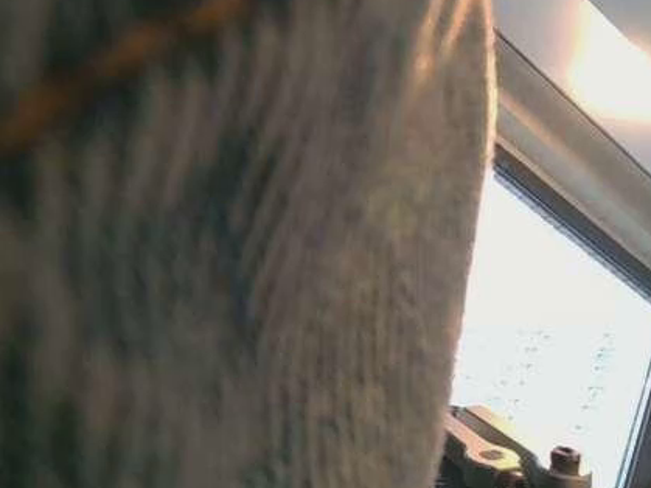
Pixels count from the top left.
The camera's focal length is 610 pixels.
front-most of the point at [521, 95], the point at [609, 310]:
The point at [521, 95].
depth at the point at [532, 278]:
194 centimeters.
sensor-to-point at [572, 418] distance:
194 centimeters.
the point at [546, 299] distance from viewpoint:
195 centimeters.
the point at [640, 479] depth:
193 centimeters.
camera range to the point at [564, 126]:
171 centimeters.
